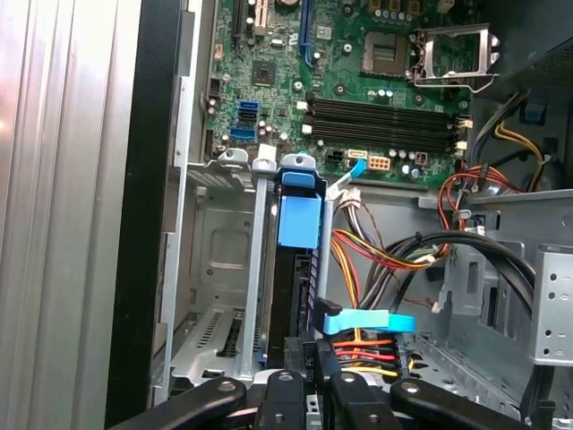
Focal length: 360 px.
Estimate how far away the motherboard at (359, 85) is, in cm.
34.2
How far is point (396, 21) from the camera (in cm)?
33.4
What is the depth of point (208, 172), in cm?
22.0
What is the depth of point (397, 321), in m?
0.173
